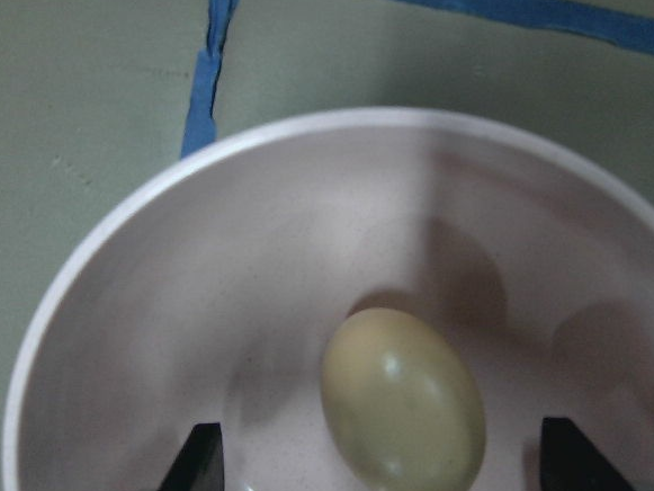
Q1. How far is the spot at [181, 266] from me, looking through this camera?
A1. 5 in

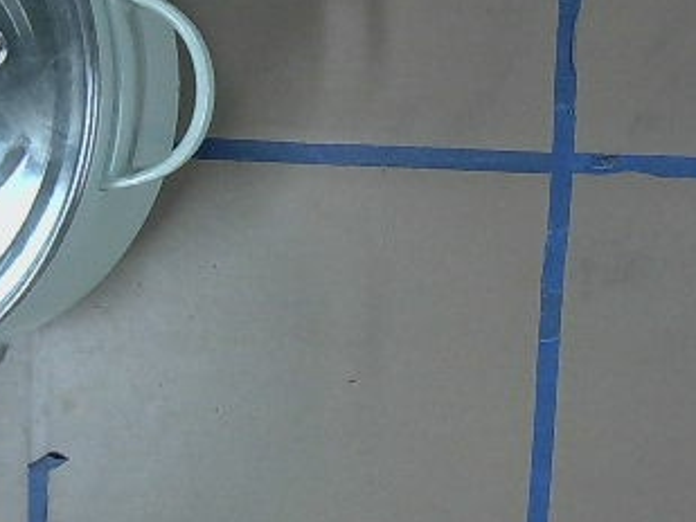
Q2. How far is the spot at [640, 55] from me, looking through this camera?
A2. 19 in

